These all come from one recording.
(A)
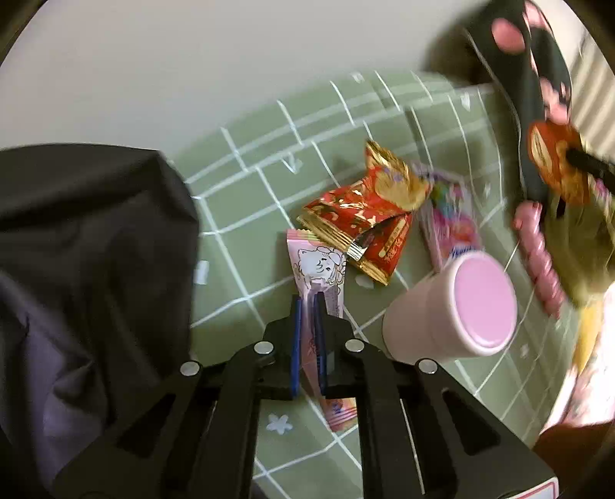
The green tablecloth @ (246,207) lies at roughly 15.9 centimeters from the camera.
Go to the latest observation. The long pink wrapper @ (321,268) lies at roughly 12.8 centimeters from the camera.
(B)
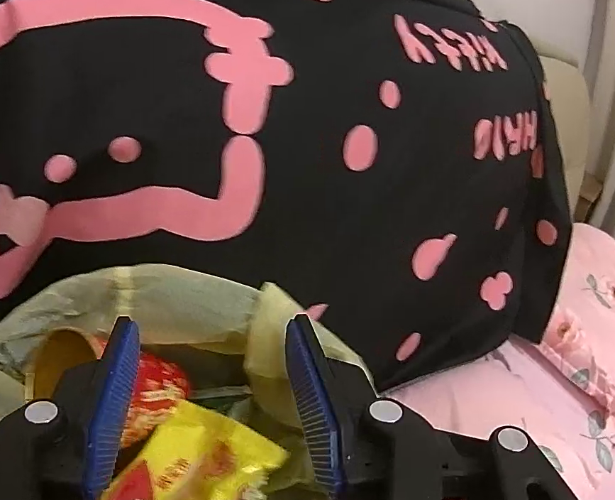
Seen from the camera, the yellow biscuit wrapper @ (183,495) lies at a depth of 19.0 centimeters.
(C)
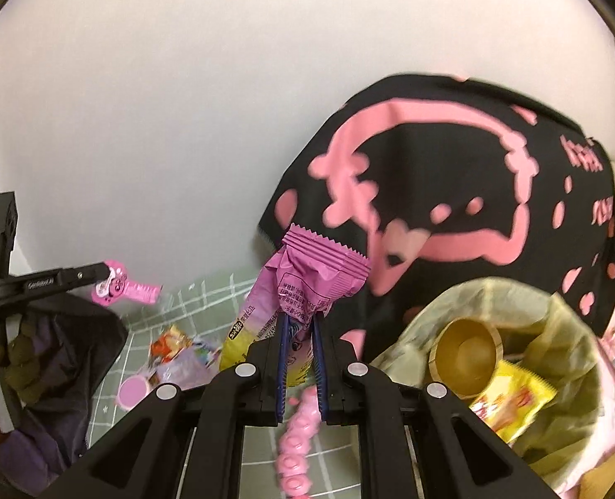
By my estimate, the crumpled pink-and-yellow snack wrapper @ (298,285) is 11.4 centimeters from the camera.
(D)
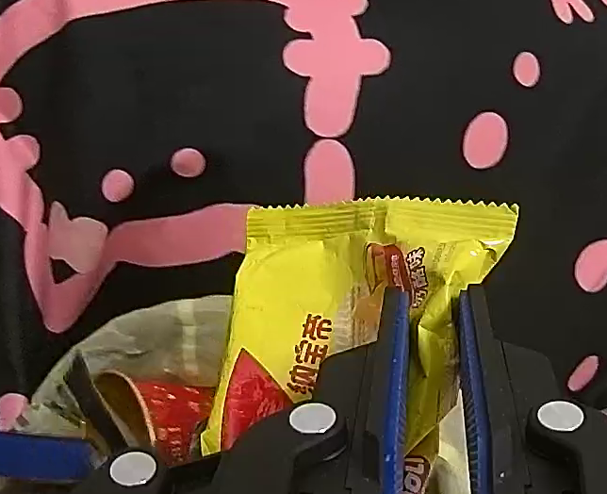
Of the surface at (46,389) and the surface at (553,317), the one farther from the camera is the surface at (553,317).
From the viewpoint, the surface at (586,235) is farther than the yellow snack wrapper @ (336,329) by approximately 35.5 centimeters.
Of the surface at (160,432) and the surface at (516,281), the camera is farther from the surface at (516,281).
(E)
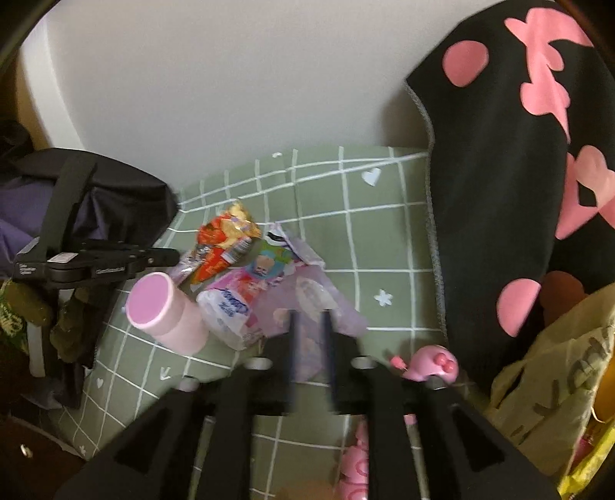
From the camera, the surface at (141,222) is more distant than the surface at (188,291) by 6.1 centimeters.
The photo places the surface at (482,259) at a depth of 11.8 centimeters.
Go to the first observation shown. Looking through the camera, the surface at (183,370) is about 6.3 centimeters away.
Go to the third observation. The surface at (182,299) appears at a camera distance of 36.1 centimeters.
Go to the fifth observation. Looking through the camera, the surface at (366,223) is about 18.2 centimeters away.
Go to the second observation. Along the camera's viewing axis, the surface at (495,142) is 58.3 centimeters out.
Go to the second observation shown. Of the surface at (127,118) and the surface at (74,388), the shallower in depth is the surface at (74,388).
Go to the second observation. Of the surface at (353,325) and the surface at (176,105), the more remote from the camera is the surface at (353,325).
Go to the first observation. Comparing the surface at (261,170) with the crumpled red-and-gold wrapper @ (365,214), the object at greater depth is the surface at (261,170).
